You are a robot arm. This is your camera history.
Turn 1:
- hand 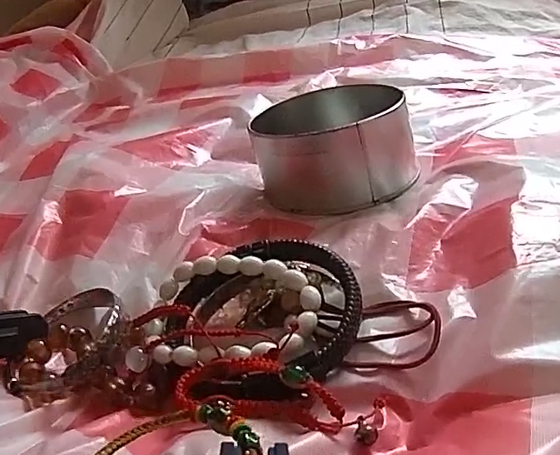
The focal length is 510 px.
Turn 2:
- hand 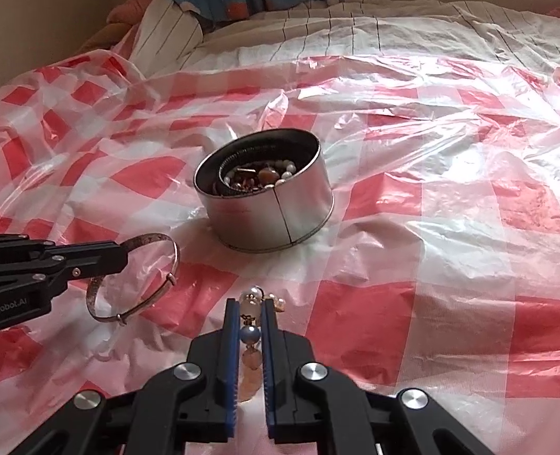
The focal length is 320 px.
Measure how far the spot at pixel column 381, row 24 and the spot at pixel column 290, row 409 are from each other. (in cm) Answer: 72.7 centimeters
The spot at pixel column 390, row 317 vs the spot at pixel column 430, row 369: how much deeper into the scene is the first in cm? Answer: 2.0 centimeters
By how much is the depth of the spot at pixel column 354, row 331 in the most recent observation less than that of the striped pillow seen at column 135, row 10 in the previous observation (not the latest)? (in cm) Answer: 66.8 centimeters
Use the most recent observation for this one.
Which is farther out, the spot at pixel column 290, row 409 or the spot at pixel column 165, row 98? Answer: the spot at pixel column 165, row 98
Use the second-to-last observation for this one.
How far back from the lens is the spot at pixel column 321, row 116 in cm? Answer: 35.1 centimeters
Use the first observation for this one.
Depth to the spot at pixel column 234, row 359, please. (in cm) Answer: 18.0 centimeters
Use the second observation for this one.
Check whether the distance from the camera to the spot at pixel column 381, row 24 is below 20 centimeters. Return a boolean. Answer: false
